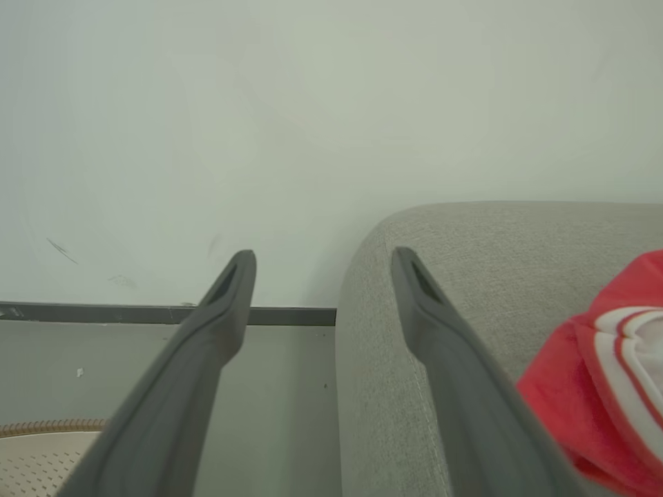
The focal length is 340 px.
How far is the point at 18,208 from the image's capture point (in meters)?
0.467

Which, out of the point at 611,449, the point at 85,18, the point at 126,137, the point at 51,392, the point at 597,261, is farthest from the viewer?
the point at 51,392

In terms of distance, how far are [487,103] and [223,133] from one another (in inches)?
12.31

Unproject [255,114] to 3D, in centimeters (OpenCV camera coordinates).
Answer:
(-9.0, -16.0, 40.3)

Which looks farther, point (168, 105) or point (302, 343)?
point (302, 343)

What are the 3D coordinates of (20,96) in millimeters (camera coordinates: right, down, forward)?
(-374, -184, 374)

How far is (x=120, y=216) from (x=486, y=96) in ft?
1.668

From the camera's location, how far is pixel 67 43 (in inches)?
13.55

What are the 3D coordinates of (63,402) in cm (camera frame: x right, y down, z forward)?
(-41.1, 23.8, 49.0)

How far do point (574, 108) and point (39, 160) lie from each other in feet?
2.205

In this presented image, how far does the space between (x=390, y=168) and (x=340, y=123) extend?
88 mm

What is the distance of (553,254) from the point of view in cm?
26.7

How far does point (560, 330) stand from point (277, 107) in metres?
0.354

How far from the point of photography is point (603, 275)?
9.61 inches

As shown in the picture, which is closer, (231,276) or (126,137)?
(231,276)

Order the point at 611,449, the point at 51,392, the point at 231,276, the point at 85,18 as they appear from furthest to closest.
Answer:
1. the point at 51,392
2. the point at 85,18
3. the point at 611,449
4. the point at 231,276

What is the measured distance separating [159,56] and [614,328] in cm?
44.1

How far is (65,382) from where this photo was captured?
1.693 feet

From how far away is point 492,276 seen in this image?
25.4cm

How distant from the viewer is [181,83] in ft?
1.238

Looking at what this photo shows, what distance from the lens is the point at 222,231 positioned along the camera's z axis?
19.90 inches

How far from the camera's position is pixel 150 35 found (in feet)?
1.135
